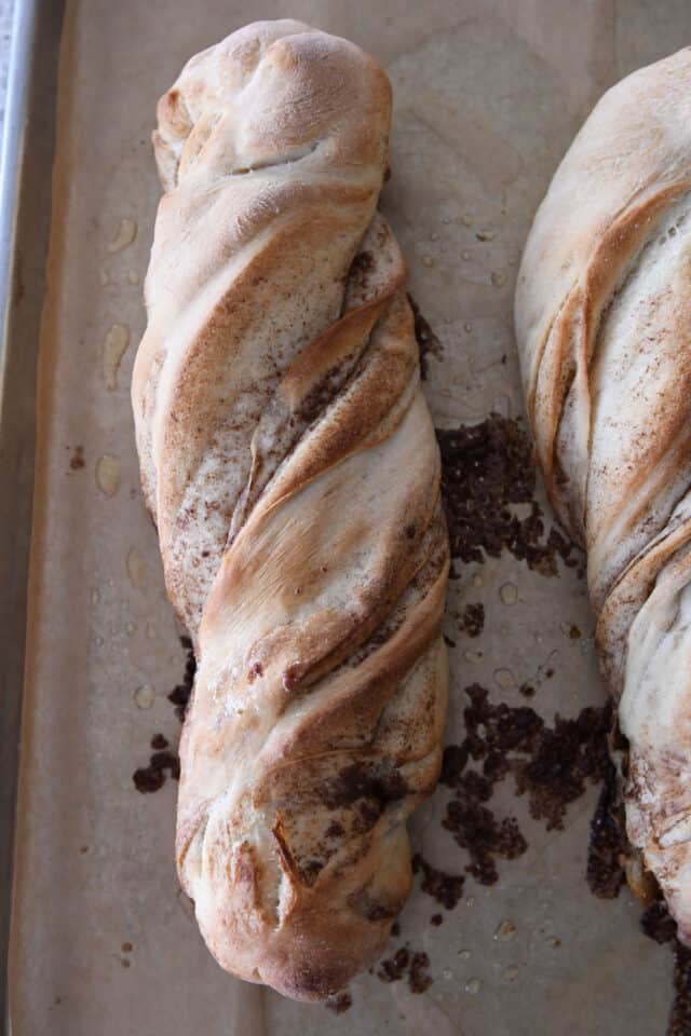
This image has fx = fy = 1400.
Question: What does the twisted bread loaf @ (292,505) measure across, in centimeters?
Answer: ~8.6 centimeters

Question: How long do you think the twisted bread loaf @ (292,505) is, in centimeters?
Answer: ~29.0 centimeters

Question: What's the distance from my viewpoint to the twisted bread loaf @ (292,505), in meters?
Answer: ~0.411 meters

